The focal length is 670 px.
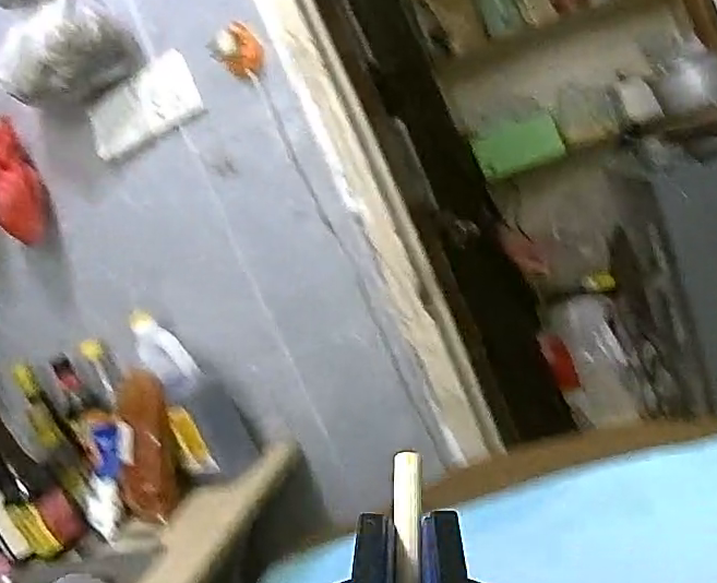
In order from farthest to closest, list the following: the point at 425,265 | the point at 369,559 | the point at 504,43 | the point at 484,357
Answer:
the point at 504,43, the point at 484,357, the point at 425,265, the point at 369,559

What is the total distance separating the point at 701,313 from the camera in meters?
1.061

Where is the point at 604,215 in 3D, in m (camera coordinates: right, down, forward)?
(0.748, -0.244, 1.960)

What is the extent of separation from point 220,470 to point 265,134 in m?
0.435

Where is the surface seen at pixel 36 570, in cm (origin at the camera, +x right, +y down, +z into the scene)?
(-47.9, 39.3, 84.0)

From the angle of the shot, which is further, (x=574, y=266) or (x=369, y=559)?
(x=574, y=266)

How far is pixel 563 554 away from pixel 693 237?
0.795 m

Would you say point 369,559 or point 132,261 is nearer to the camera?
point 369,559

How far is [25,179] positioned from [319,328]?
1.587 feet

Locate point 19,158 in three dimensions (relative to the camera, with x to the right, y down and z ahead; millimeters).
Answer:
(-501, -206, 893)

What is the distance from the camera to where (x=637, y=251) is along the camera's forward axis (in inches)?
56.38

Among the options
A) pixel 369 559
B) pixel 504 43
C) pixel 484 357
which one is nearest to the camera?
pixel 369 559

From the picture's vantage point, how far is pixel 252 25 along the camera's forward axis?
30.98 inches

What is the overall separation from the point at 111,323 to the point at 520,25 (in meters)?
1.493

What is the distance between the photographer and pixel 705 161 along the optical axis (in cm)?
101.2

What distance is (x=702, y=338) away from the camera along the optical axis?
1.073m

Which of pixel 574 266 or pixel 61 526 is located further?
pixel 574 266

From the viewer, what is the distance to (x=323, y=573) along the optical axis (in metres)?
0.527

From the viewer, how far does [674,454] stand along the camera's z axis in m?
0.453

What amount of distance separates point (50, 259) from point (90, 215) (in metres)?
0.111

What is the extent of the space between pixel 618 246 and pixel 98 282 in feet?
4.176

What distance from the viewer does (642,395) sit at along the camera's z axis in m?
1.664

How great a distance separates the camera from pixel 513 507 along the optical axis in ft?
1.615
